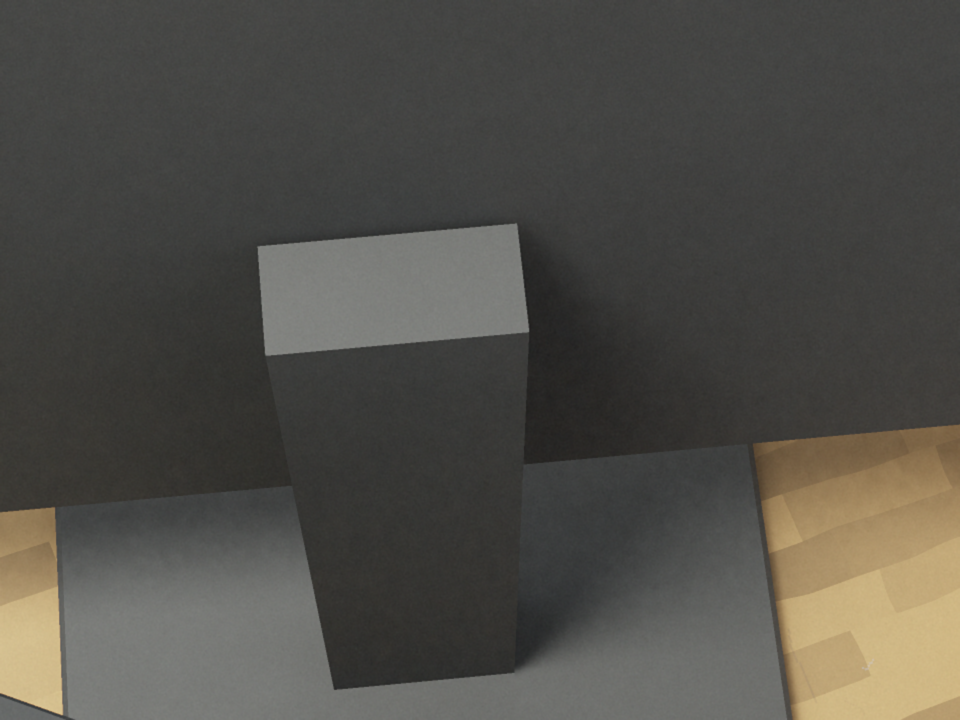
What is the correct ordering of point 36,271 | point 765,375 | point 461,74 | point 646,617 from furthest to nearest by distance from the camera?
1. point 646,617
2. point 765,375
3. point 36,271
4. point 461,74

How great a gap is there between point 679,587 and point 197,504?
152 mm

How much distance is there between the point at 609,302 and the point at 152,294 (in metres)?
0.106

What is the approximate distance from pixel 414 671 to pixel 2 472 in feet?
0.548

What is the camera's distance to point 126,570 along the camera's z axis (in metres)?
0.806

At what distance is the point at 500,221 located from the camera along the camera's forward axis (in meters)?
0.554

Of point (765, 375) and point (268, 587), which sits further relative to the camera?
point (268, 587)

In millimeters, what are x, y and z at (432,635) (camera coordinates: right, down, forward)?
(-14, 79, 747)

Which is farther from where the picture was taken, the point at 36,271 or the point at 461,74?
the point at 36,271

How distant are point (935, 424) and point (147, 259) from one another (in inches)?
9.64

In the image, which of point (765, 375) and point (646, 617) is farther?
point (646, 617)

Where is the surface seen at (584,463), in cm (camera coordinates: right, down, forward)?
(3.3, 3.2, 81.9)

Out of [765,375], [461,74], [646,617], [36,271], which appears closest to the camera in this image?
[461,74]

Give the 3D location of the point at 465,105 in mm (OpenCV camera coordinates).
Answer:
(-3, -49, 503)

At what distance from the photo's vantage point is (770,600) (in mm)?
802

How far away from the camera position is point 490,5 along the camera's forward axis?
1.537ft

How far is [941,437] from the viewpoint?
0.832 m

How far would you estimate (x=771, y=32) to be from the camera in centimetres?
48.8

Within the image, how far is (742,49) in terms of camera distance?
493 mm

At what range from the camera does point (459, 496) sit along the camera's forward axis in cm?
63.6

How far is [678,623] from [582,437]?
0.135 m

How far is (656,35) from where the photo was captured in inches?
19.09

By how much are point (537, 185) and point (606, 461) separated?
28.9 cm
